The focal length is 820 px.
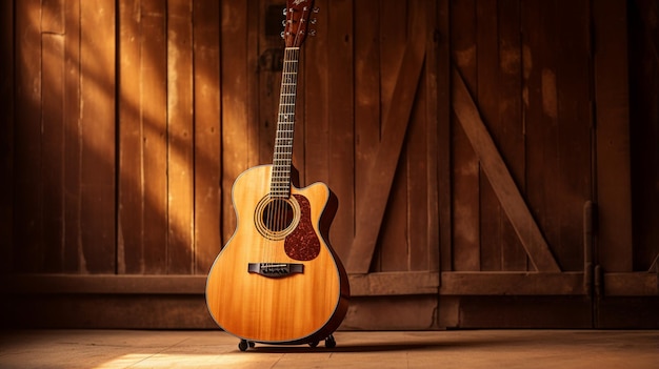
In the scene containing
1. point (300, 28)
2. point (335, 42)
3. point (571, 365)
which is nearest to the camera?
point (571, 365)

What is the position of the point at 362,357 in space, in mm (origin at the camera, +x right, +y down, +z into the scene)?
(135, 708, 3352)

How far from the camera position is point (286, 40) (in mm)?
3904

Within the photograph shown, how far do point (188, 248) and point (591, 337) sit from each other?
2.18 meters

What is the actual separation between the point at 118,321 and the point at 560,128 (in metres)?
2.66

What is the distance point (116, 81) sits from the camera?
468 centimetres

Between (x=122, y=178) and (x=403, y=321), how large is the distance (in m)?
1.77

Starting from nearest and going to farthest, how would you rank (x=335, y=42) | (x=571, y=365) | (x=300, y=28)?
(x=571, y=365)
(x=300, y=28)
(x=335, y=42)

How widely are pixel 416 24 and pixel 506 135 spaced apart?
2.59ft

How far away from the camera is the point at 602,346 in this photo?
12.0 ft

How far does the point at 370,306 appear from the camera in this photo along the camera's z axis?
4492 mm

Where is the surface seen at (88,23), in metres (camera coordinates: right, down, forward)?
(-1.37, -0.92, 4.70)

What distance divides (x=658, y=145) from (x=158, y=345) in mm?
2817

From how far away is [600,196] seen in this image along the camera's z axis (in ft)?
14.5

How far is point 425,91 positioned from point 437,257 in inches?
35.9

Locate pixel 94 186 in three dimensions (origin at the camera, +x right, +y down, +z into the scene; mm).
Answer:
(-1329, 12, 4648)

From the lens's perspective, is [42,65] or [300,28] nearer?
[300,28]

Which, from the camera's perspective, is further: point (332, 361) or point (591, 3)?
point (591, 3)

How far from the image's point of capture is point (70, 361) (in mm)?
3350

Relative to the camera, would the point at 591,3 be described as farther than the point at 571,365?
Yes

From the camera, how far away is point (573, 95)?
4.48 meters

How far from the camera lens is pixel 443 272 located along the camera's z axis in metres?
4.45

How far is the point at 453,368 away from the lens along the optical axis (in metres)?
3.06
